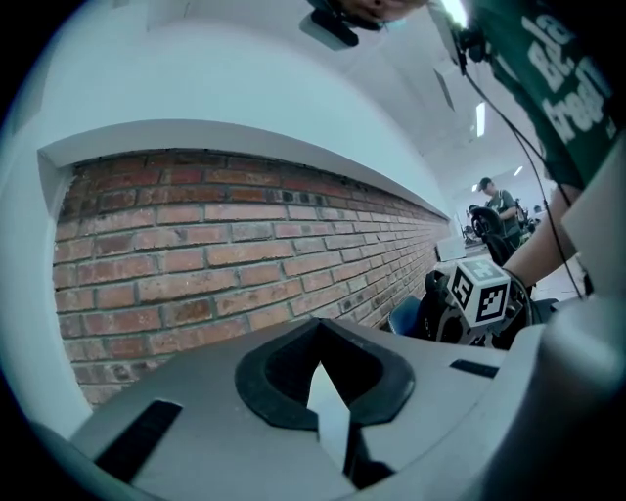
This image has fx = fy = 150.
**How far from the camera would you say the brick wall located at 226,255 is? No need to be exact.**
I'd say 336 millimeters.

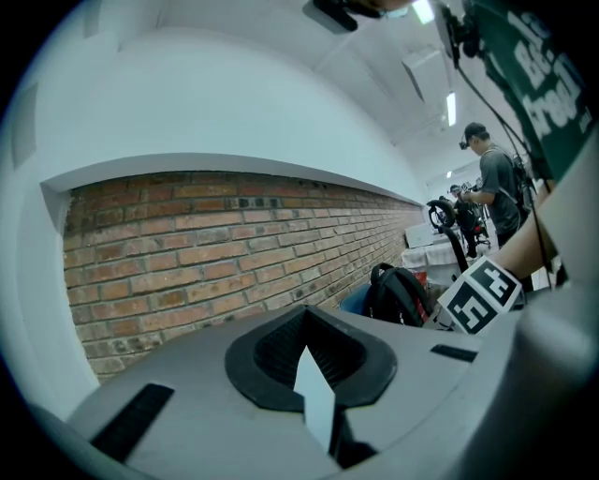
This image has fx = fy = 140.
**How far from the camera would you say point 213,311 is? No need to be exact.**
I'd say 391 millimeters.

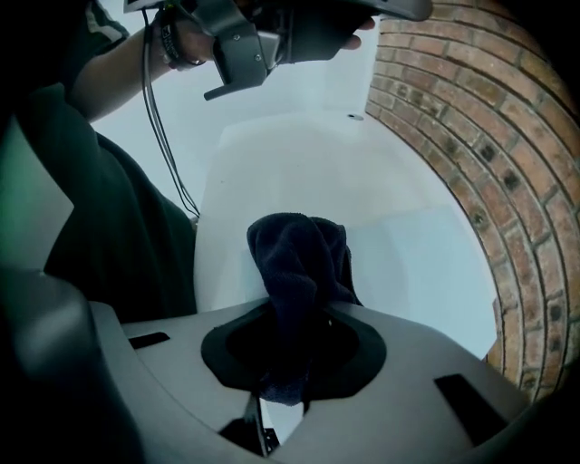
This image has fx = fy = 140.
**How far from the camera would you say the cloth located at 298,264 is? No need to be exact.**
I'd say 97 millimeters.

